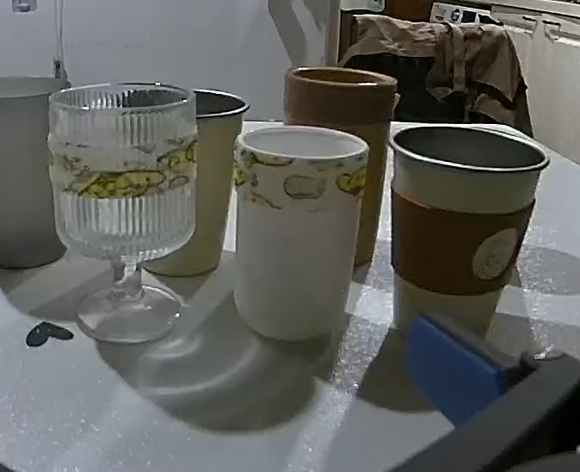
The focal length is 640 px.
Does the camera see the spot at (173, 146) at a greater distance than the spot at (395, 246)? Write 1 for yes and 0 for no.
0
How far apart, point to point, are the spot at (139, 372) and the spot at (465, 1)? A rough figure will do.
3099 millimeters
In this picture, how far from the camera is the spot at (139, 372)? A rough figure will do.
304 millimeters
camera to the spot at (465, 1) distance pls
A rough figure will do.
2984 millimeters
